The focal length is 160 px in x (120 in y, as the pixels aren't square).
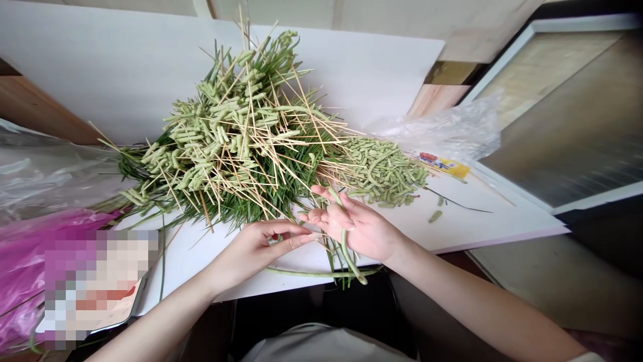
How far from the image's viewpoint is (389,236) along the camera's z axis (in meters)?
0.187

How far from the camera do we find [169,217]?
1.109ft

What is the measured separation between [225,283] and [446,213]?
1.509ft

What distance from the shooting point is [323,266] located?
281 millimetres

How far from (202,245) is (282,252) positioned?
0.708 feet

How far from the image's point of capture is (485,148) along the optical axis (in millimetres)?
510

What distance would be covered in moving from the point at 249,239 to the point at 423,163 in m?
0.575

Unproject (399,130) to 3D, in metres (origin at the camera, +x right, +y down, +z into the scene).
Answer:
(0.262, -0.220, 0.496)

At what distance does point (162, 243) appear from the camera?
29.7 cm

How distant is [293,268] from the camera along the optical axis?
27.6 cm

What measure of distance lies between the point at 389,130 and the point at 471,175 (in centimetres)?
31.5

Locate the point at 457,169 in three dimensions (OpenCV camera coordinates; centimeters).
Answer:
(46.3, -6.0, 51.8)

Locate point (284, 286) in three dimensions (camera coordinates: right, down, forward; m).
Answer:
(-0.048, 0.216, 0.253)

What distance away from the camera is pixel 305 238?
20.0 centimetres

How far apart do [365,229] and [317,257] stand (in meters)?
0.158

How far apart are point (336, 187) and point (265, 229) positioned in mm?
275

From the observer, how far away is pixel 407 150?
0.606 meters

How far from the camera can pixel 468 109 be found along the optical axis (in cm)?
41.0
